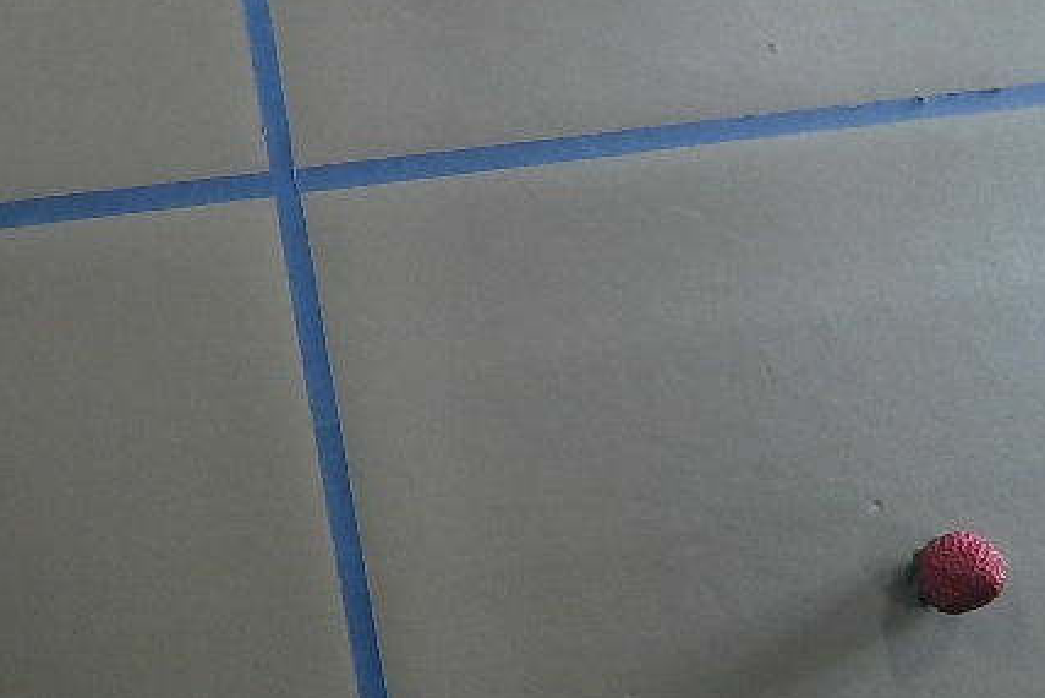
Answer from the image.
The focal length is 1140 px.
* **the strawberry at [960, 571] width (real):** 1.3 inches
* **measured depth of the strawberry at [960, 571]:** 16.4 inches
